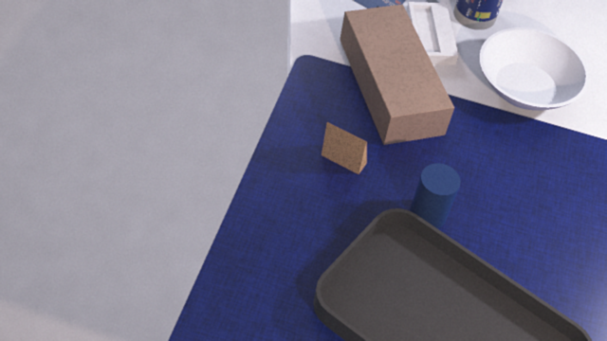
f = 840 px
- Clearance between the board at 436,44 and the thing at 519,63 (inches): 1.3
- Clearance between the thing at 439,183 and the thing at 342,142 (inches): 2.7
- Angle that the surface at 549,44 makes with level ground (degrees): 57
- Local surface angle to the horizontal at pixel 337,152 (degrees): 90
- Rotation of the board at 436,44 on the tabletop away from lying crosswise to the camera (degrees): 87
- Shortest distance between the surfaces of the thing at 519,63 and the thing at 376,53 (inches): 2.4
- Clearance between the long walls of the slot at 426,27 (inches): 1.0
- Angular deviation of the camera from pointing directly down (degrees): 38
